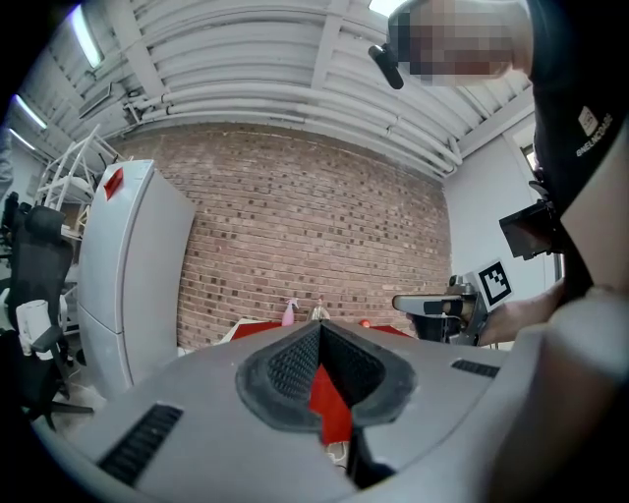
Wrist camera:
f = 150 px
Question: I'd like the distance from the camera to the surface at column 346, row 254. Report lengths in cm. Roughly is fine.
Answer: about 119 cm

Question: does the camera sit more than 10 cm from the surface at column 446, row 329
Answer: yes

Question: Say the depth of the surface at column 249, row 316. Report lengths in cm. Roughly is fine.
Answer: about 96 cm

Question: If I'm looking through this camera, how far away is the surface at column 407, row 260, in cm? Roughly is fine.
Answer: about 131 cm

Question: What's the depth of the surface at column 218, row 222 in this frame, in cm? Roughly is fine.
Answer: about 101 cm

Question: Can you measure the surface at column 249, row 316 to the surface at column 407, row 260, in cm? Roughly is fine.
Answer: about 146 cm

